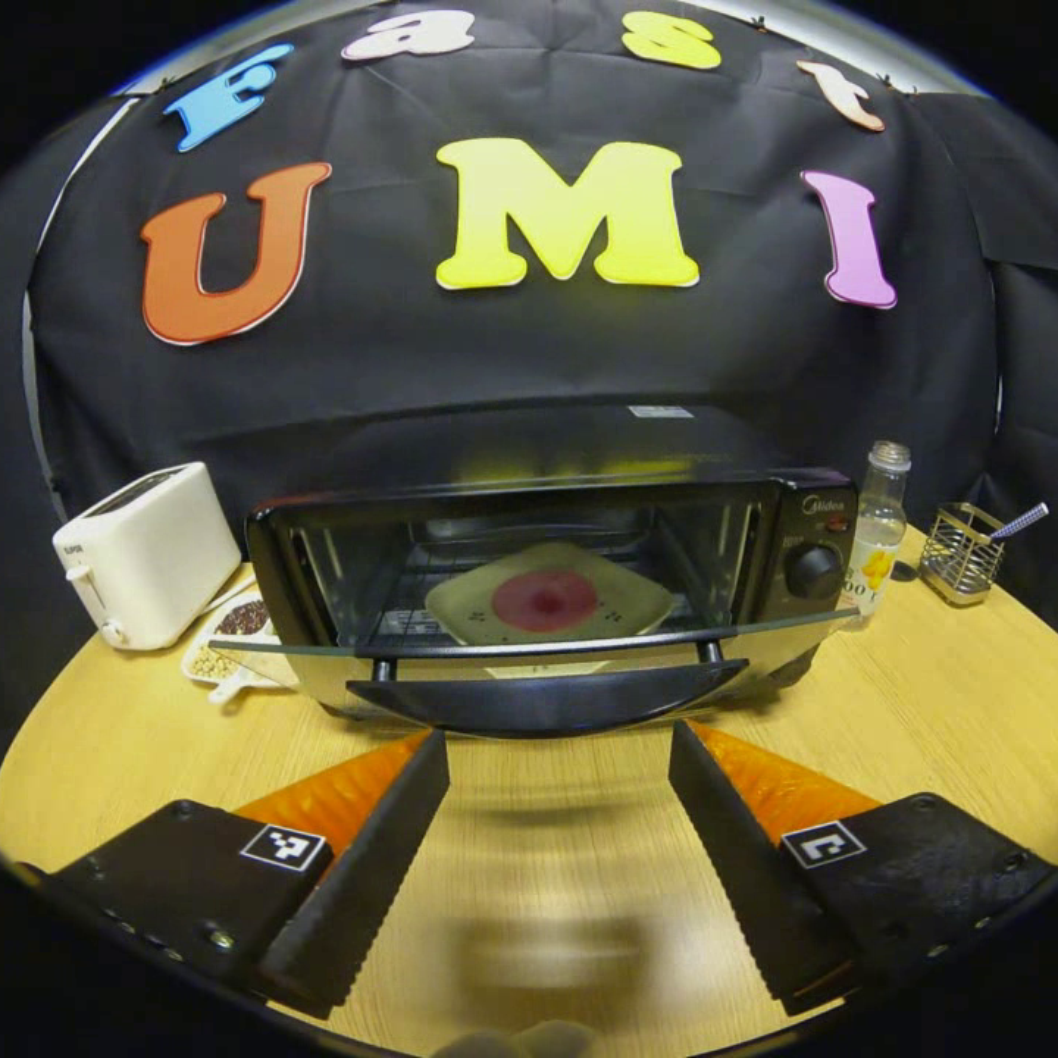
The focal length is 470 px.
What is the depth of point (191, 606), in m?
0.363
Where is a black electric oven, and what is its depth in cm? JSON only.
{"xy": [804, 515], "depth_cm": 21.3}
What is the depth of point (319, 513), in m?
0.198
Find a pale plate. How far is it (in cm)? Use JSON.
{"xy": [626, 595], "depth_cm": 32.5}
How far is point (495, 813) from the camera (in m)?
0.227
